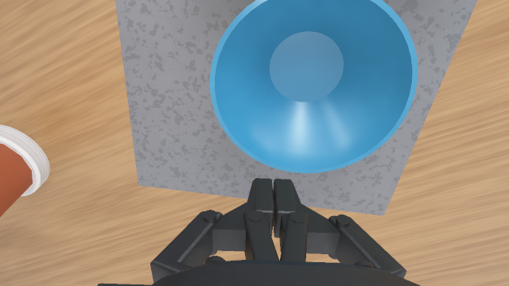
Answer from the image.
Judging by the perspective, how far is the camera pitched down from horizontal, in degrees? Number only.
57
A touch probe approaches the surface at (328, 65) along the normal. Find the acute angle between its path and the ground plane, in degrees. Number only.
90
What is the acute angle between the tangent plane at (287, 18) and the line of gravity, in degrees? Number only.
41
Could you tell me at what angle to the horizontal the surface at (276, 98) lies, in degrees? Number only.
46
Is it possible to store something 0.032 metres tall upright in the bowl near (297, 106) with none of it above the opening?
Yes
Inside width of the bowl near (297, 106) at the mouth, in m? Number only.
0.148
